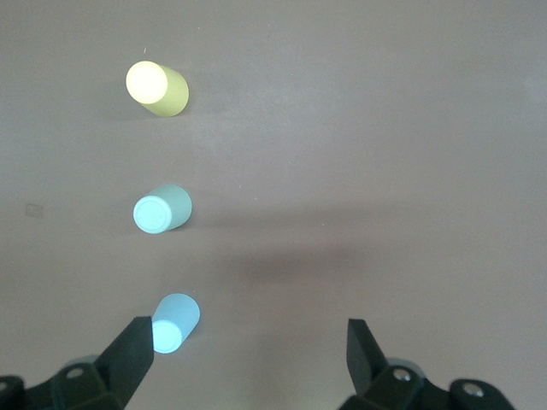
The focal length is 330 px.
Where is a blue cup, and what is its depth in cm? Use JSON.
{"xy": [164, 209], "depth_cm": 47.4}
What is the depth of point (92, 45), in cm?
51.6
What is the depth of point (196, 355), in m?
0.605
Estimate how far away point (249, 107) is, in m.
0.533
